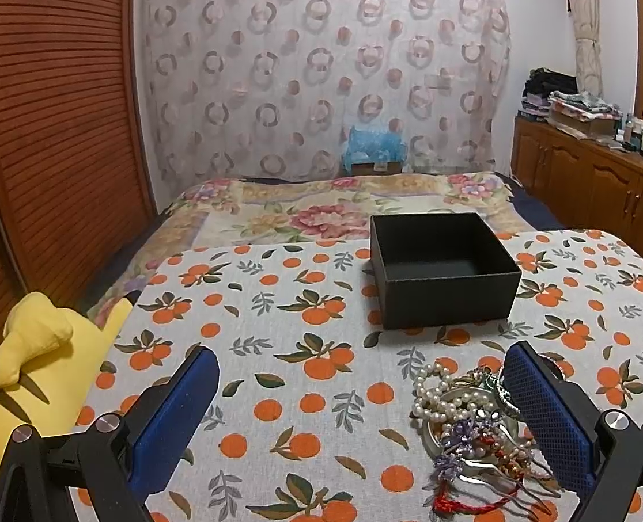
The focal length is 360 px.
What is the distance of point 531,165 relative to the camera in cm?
191.8

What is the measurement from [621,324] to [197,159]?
7.527ft

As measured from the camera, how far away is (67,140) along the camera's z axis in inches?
29.53

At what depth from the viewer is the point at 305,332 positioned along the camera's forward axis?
32.5 cm

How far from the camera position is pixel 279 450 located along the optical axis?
223 millimetres

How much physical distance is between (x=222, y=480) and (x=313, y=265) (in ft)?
0.88

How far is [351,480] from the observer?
0.654 ft

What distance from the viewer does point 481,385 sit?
0.826 ft

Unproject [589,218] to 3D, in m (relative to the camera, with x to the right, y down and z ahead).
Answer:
(1.331, -0.205, 1.395)

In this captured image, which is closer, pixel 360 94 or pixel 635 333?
pixel 635 333

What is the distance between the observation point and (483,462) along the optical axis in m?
0.19

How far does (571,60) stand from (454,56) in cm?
89.8

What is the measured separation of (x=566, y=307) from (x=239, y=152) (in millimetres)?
2112

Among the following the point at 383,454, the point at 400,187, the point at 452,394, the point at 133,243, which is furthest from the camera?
the point at 400,187

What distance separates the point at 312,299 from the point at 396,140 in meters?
1.91

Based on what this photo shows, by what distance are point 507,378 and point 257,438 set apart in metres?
0.19

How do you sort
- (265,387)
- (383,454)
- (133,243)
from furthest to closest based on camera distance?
(133,243), (265,387), (383,454)

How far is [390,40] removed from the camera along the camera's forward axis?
1.79m

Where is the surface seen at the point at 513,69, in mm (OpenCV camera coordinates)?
(1229, -1263, 1820)

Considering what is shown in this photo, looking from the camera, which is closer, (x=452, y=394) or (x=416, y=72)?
(x=452, y=394)

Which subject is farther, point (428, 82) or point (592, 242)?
point (428, 82)

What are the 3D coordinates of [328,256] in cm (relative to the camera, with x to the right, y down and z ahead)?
(0.9, -0.5, 43.4)

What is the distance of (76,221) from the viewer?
0.82 m
